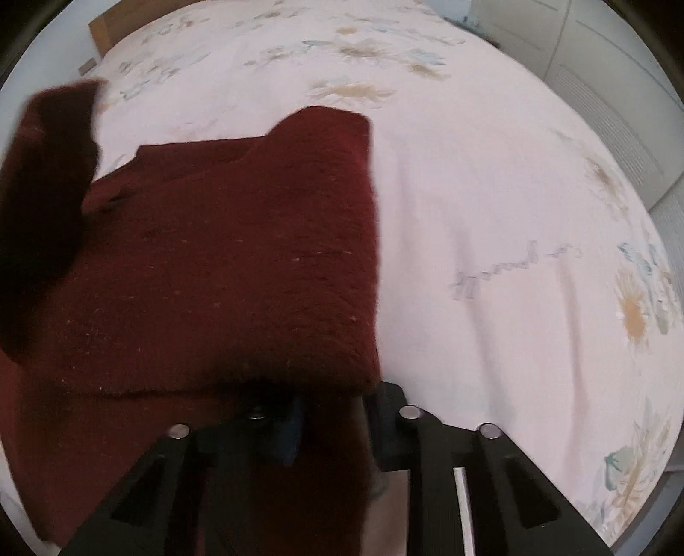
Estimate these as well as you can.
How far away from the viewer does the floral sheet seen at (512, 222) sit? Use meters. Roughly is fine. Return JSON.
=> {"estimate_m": 0.15}
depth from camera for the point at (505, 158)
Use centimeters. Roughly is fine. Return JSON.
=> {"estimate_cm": 17}
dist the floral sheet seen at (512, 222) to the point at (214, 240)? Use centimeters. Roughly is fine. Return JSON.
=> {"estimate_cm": 18}
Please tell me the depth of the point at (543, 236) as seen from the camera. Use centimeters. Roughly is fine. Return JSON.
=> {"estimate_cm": 14}
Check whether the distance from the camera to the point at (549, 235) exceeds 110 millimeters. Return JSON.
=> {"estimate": true}
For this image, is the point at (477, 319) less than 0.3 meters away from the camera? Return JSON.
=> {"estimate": true}
